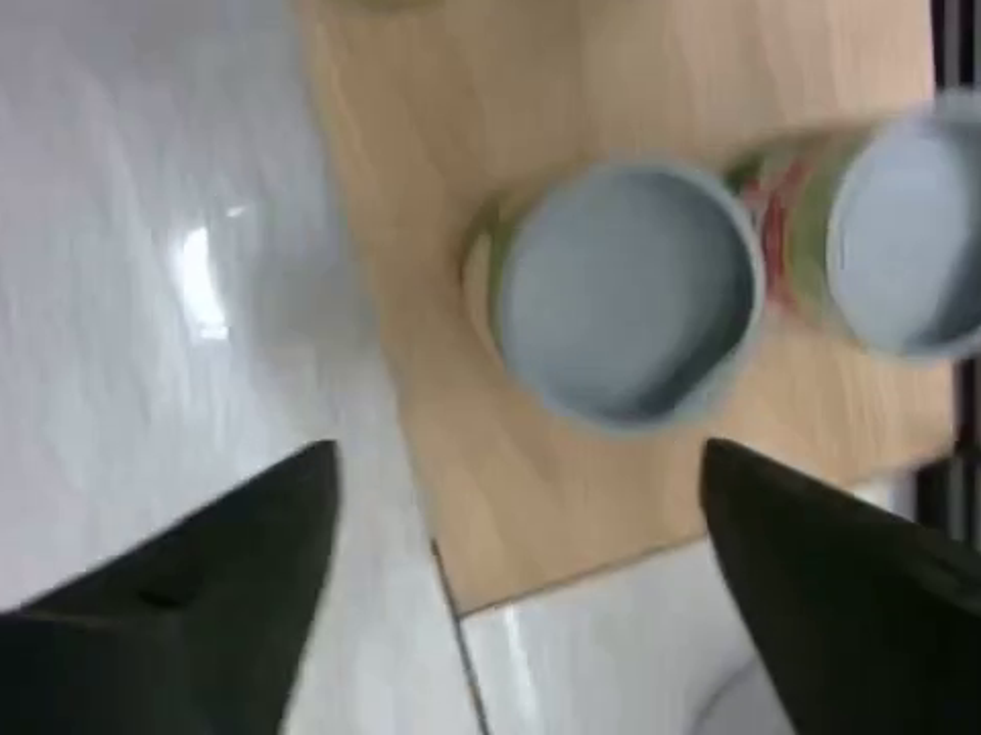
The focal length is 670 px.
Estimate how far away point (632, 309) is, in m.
0.15
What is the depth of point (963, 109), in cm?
15.9
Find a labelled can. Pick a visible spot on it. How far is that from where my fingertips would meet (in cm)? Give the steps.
Where the fingertips would meet: pixel (541, 485), depth ≈ 10.9 cm
Labelled can: pixel (898, 205), depth ≈ 16.1 cm
Ahead = object depth - fingertip depth = 16.1 - 10.9 = 5.2 cm
Right of the fingertips ≈ 9.2 cm
Down from the fingertips ≈ -5.9 cm
Straight-line distance = √(ahead² + right² + down²) = √(5.2² + 9.2² + (-5.9)²) = 12.1 cm
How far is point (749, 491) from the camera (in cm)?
9.3
